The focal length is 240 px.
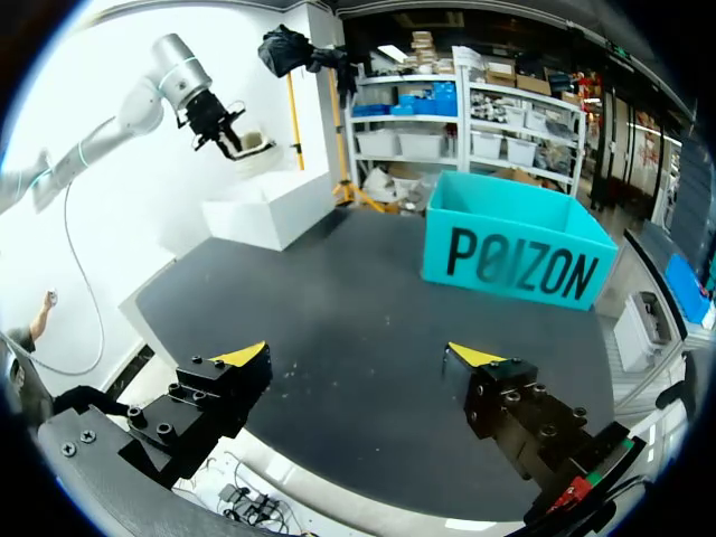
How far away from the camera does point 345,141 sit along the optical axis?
7.267 ft

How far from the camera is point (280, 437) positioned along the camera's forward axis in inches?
9.34

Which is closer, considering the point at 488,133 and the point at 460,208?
the point at 460,208

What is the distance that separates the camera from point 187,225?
1.279m

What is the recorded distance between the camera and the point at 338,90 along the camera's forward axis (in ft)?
5.690

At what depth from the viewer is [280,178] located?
838mm

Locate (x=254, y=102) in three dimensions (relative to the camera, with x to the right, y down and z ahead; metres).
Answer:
(-0.847, -1.302, 1.418)

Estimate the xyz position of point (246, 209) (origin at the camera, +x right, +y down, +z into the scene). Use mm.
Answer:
(-313, -154, 586)

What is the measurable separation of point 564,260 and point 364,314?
0.380m

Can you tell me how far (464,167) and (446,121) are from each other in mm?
465

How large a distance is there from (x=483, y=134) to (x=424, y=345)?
2.055 meters

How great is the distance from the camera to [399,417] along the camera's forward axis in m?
0.255

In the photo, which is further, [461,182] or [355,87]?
[355,87]

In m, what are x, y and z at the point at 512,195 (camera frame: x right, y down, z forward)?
(0.406, -0.189, 0.520)

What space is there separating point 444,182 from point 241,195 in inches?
30.02

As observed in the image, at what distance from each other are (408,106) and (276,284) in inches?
82.79

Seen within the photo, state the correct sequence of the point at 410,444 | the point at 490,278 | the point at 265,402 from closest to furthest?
the point at 410,444, the point at 265,402, the point at 490,278

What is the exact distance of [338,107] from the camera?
1.895 metres

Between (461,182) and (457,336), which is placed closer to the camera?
(457,336)

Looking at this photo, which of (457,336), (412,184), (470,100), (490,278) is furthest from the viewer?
(412,184)

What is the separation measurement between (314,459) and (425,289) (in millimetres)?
352

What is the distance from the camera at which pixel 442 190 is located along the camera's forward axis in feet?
1.887

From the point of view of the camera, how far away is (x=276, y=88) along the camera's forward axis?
152.6 cm
